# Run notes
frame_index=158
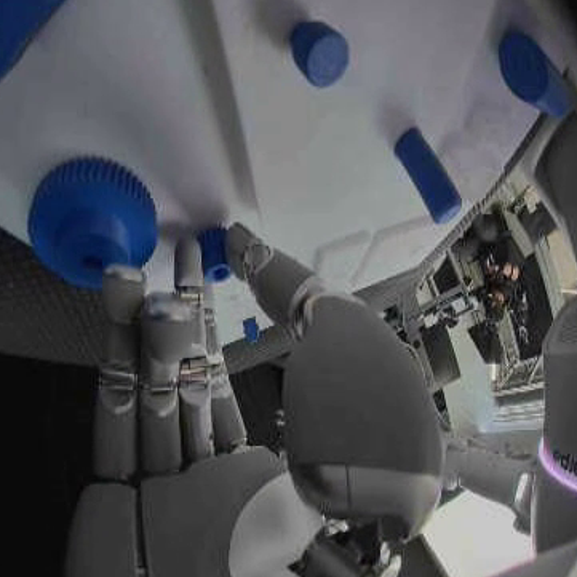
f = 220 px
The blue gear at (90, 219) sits 5.8 cm from the camera.
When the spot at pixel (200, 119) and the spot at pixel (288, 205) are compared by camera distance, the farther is the spot at pixel (288, 205).
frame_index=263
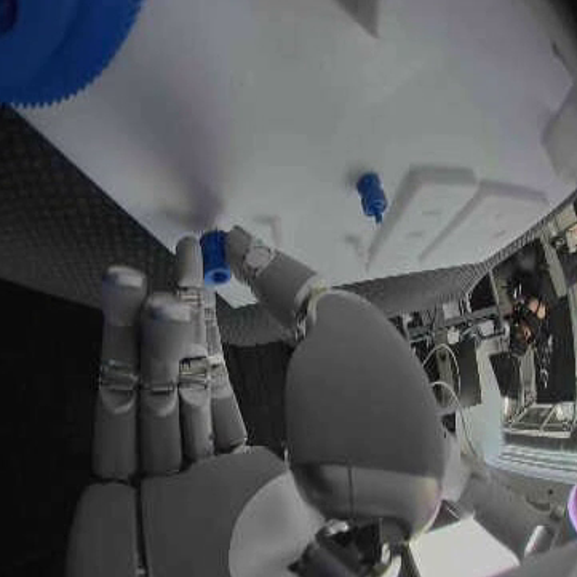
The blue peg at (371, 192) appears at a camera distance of 11.0 cm.
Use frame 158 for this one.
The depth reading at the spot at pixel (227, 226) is 12.5 cm.
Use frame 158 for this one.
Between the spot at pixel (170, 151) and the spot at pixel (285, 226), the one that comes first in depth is the spot at pixel (170, 151).
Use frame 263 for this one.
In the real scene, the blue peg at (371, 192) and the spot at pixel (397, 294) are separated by 32.3 cm, point to point.
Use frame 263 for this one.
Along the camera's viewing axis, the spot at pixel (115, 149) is 6.4 cm out.
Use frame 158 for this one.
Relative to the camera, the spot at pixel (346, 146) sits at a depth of 9.2 cm.
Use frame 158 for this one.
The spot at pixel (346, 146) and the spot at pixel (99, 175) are 10.1 cm apart.
